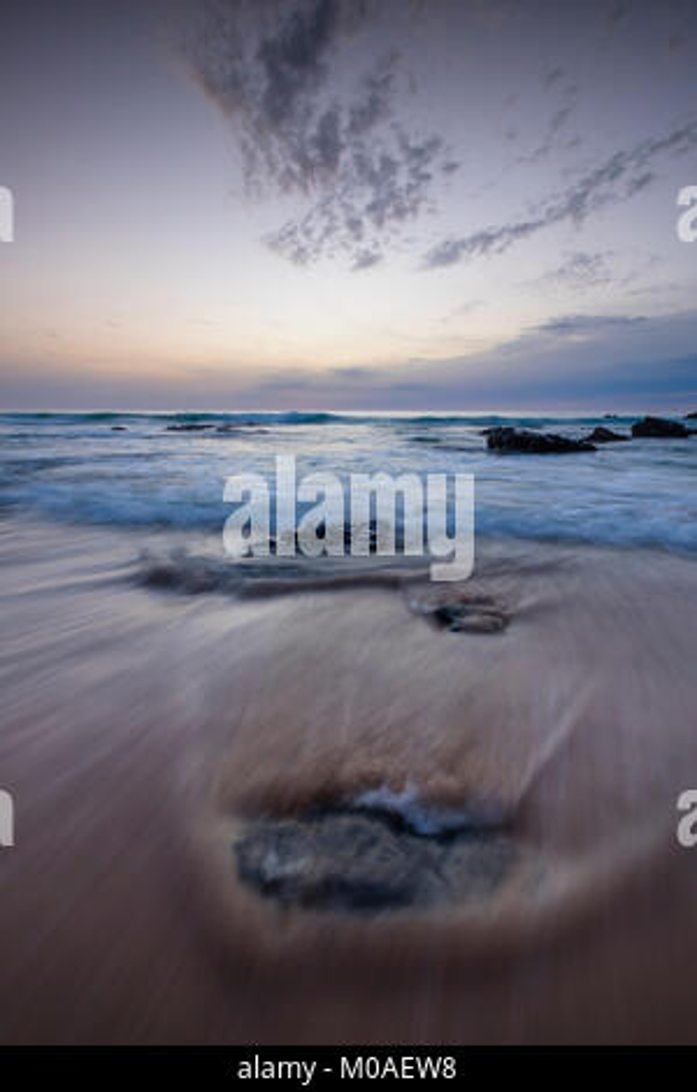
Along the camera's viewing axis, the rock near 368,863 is 1.37 m out.
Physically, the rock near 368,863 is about 0.70 m in length.
